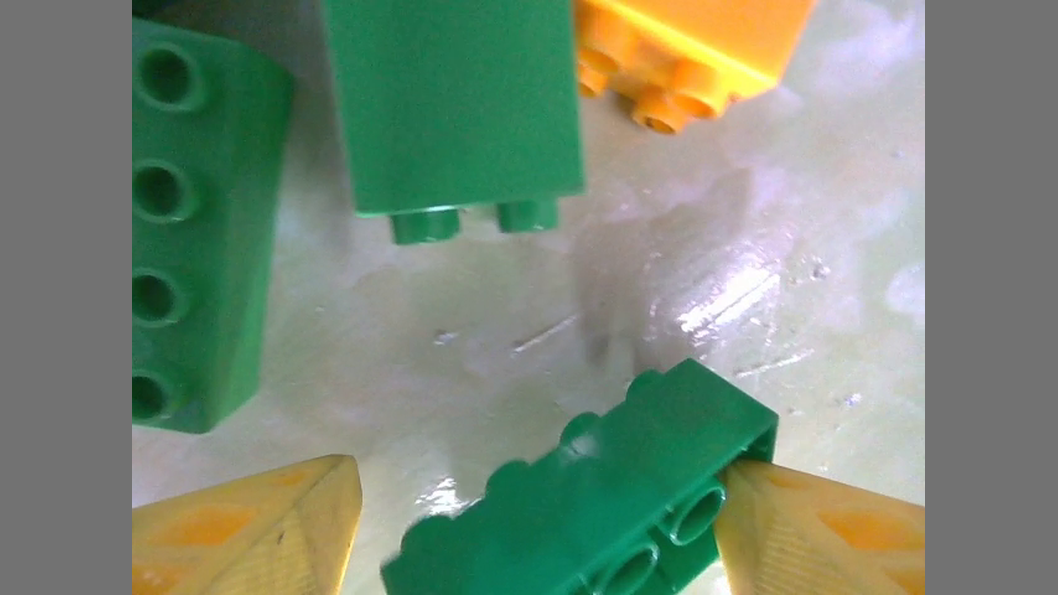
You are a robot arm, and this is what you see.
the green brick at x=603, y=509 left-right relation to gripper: Right.
